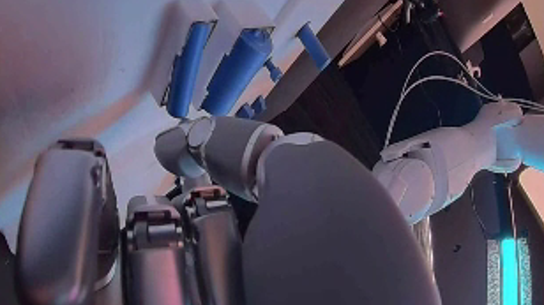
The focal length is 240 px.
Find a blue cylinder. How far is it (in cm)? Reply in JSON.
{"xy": [251, 48], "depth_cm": 13.0}
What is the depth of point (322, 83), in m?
2.00
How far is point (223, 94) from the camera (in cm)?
15.6
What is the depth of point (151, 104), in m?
0.15
